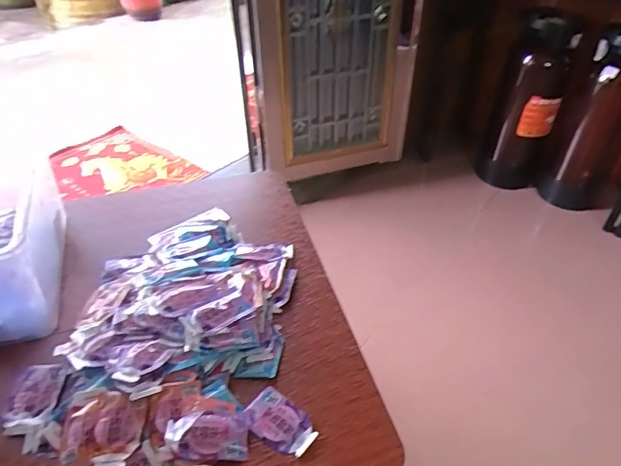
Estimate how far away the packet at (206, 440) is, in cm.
45.0
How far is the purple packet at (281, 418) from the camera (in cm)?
47.4
